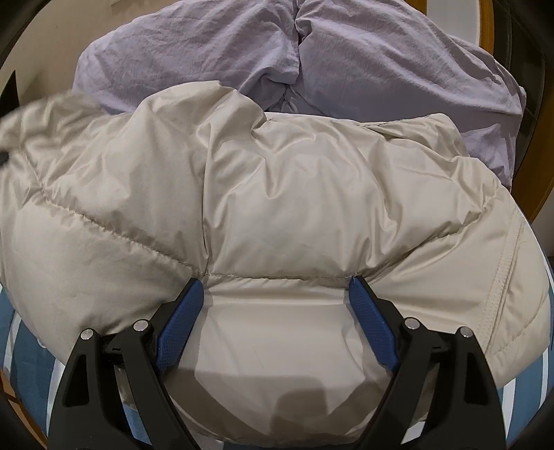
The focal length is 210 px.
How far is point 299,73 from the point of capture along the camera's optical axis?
299mm

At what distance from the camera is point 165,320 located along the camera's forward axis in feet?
0.236

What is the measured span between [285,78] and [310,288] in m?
0.344

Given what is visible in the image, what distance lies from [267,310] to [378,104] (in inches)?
13.39

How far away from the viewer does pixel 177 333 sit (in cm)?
7.4

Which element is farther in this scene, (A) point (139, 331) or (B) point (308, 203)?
(B) point (308, 203)

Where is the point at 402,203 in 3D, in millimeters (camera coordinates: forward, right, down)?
(107, 73, -13)

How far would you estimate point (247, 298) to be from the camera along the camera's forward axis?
111 mm

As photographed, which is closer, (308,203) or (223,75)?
(308,203)

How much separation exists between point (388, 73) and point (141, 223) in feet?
1.202

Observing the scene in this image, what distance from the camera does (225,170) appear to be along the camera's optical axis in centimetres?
11.3

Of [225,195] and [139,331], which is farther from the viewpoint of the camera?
[225,195]

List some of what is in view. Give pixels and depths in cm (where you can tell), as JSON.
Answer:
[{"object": "beige quilted puffer jacket", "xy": [277, 190], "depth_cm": 10.9}, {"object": "crumpled lilac garment", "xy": [381, 52]}]

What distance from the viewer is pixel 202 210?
0.366 feet

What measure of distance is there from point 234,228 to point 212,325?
0.053m

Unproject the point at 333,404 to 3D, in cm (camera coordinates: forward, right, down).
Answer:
(7.1, 2.7, 8.4)

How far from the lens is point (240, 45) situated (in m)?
0.267

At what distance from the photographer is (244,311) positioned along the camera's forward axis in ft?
0.349
